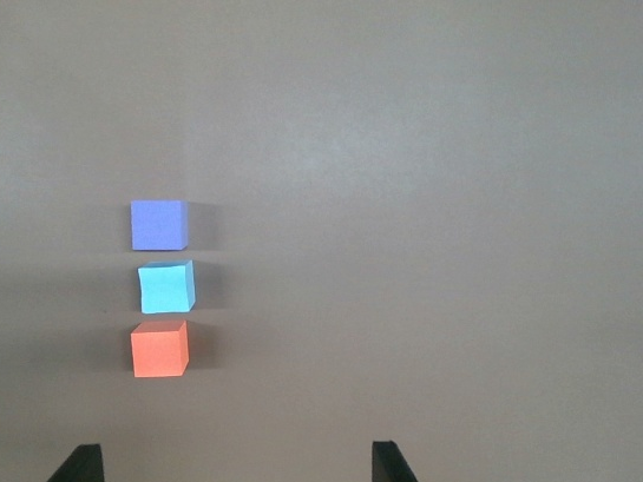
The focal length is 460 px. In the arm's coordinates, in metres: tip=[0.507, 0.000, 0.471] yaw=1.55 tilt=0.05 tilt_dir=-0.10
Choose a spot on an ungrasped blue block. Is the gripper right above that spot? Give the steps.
Ungrasped blue block: pixel (166, 282)
Going straight down, the gripper lands at: (258, 272)
Error right in the image ~ -0.115 m
Error up in the image ~ -0.004 m
Image right, in the arm's axes = (cos(yaw), sin(yaw)) = (cos(1.55), sin(1.55)) = (0.021, 1.000)
Image up, in the arm's axes = (-sin(yaw), cos(yaw)) = (-1.000, 0.021)
Move = error right * image right + error up * image up = -0.115 * (0.021, 1.000) + (-0.004) * (-1.000, 0.021) = (0.002, -0.115) m
New position = tip + move = (0.507, 0.000) + (0.002, -0.115) = (0.509, -0.115) m
Length of the move = sqrt(0.002**2 + (-0.115)**2) = 0.115 m
Lined up (within 0.02 m)? 0.115 >= 0.02, so no
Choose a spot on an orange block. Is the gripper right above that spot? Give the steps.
Orange block: pixel (159, 341)
Going straight down, the gripper lands at: (258, 272)
Error right in the image ~ -0.126 m
Error up in the image ~ -0.080 m
Image right, in the arm's axes = (cos(yaw), sin(yaw)) = (cos(1.55), sin(1.55)) = (0.021, 1.000)
Image up, in the arm's axes = (-sin(yaw), cos(yaw)) = (-1.000, 0.021)
Move = error right * image right + error up * image up = -0.126 * (0.021, 1.000) + (-0.080) * (-1.000, 0.021) = (0.077, -0.128) m
New position = tip + move = (0.507, 0.000) + (0.077, -0.128) = (0.584, -0.128) m
Length of the move = sqrt(0.077**2 + (-0.128)**2) = 0.149 m
Lined up (within 0.02 m)? 0.149 >= 0.02, so no
